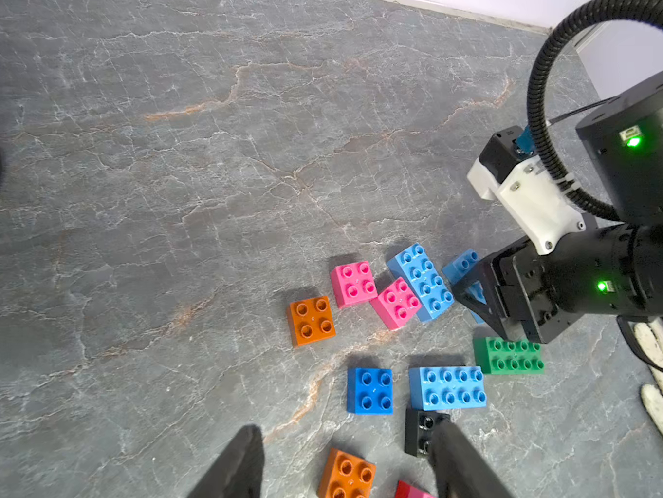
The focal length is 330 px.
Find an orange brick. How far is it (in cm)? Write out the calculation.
Position in the image: (347, 482)
Edges: (323, 475), (371, 490)
Span in the image = sqrt((371 - 323)^2 + (490 - 475)^2) = 50 px
Physical span: about 3.7 cm
Distance = focal length * physical span / span in the image = 330 * 3.7 / 50 = 24.4 cm
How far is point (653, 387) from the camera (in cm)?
38.9
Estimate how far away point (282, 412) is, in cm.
25.0
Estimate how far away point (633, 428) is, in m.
0.365
